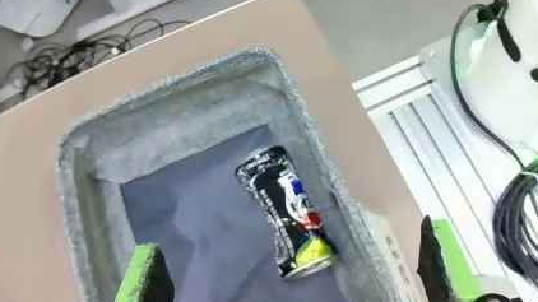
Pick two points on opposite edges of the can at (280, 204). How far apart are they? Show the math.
Physical size: about 11.1 cm
Opposite edges: (255, 154), (314, 272)
Apparent size = sqrt((314 - 255)^2 + (272 - 154)^2) = 132 px
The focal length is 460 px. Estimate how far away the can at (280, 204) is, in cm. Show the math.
Distance = focal length * physical size / apparent size = 460 * 11.1 / 132 = 38.7 cm
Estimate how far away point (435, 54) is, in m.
0.601
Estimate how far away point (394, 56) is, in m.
1.470
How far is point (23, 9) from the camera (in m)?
1.748
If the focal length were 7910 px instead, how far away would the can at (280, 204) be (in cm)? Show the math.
Distance = focal length * physical size / apparent size = 7910 * 11.1 / 132 = 665.2 cm
